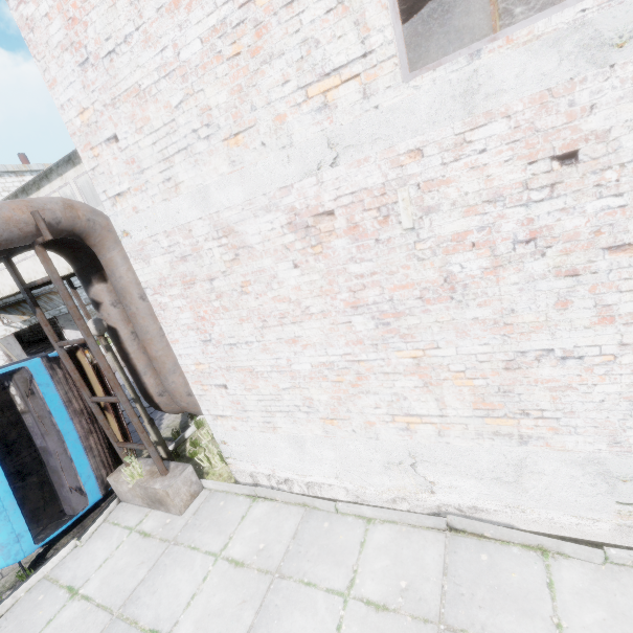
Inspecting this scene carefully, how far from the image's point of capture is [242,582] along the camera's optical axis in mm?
4287

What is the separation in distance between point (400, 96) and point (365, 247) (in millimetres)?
1249

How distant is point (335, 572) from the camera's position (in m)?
4.07

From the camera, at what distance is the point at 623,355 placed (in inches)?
111

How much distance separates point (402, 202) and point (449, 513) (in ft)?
12.7

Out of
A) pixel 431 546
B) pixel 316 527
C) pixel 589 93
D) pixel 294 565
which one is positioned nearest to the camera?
pixel 589 93

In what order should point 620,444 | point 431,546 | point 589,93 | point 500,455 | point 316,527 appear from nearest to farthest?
point 589,93
point 620,444
point 500,455
point 431,546
point 316,527

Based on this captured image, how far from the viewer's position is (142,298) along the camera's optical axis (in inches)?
224

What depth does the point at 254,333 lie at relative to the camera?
4.35 metres

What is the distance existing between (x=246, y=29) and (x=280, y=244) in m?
1.88

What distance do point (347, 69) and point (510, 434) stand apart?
3.77 m

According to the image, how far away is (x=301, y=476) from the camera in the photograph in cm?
517

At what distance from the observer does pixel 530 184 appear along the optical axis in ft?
8.51

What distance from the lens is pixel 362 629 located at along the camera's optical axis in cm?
344

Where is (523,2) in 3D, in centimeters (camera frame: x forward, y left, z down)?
(849, -516, -783)

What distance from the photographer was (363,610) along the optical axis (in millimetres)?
3594

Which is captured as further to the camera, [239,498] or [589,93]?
[239,498]

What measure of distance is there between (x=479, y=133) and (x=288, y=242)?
196 cm

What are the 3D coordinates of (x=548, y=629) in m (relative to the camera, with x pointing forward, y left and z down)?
(3.08, -2.12, 2.87)

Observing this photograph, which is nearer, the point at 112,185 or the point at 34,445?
the point at 112,185

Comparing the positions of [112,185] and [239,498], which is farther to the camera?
[239,498]

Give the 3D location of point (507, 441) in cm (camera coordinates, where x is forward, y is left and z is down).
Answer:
(355, -201, 131)

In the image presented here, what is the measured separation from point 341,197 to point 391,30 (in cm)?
125
